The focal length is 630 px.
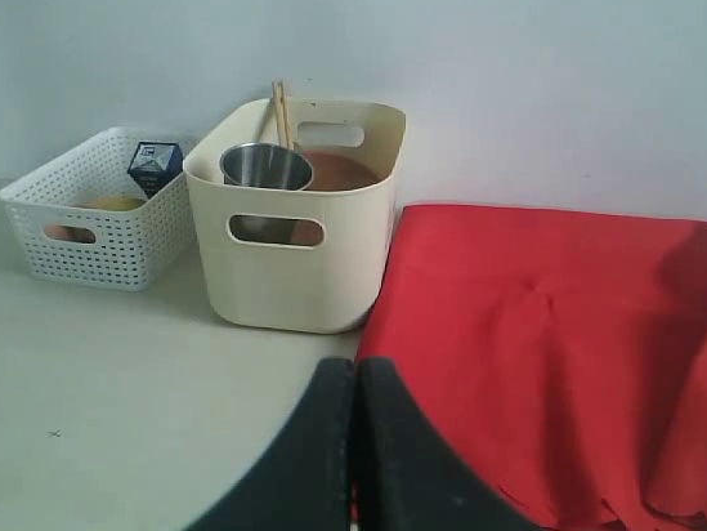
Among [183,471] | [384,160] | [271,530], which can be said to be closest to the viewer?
[271,530]

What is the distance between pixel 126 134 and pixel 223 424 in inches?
17.62

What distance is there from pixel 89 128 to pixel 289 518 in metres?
0.807

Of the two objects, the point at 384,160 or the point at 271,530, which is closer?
the point at 271,530

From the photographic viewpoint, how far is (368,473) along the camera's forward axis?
93 millimetres

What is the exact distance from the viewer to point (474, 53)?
2.058ft

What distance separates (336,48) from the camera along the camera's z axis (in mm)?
657

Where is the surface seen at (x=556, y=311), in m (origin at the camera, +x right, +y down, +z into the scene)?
(0.180, 0.040, 0.567)

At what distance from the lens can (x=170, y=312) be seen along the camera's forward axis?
586 millimetres

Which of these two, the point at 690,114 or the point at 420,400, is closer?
the point at 420,400

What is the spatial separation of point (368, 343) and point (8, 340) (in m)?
0.309

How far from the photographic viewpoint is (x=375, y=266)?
0.531 m

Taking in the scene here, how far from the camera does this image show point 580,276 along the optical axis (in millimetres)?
615

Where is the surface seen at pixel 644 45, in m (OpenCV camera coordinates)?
(0.272, -0.205, 0.587)

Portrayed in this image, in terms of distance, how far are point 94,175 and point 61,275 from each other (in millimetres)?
157

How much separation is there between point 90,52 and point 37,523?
53.3cm

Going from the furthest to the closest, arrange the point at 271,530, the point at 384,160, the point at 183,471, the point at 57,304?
the point at 384,160
the point at 57,304
the point at 183,471
the point at 271,530

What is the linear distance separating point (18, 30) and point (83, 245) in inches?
12.54

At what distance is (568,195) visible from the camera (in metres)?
0.686

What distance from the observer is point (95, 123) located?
77.7 centimetres

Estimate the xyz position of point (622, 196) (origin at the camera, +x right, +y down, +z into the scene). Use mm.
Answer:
(284, -73, 672)

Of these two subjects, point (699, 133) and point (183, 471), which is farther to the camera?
point (699, 133)

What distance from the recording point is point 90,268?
2.010 feet
